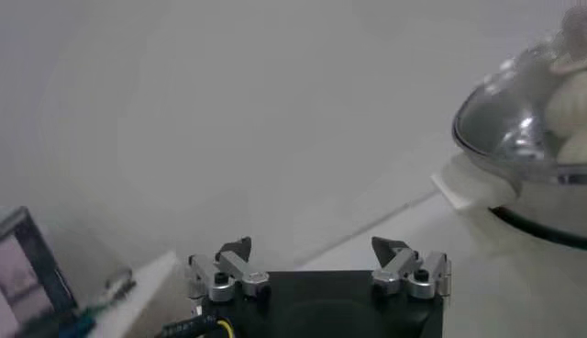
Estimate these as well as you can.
Prompt: Any idea how wide the handle is?
Response: 4.2 cm

Prompt: Range to the handle?
Response: 25.3 cm

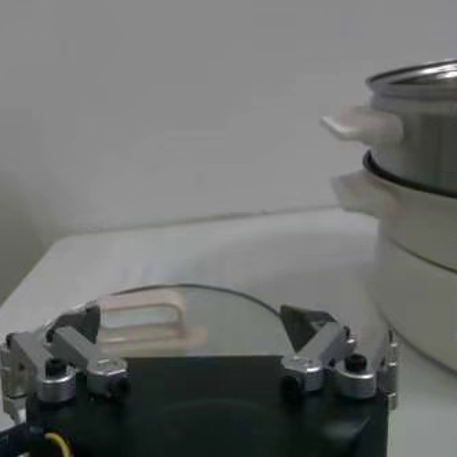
Prompt: Range to the handle at pixel <364, 197>?
Response: 36.5 cm

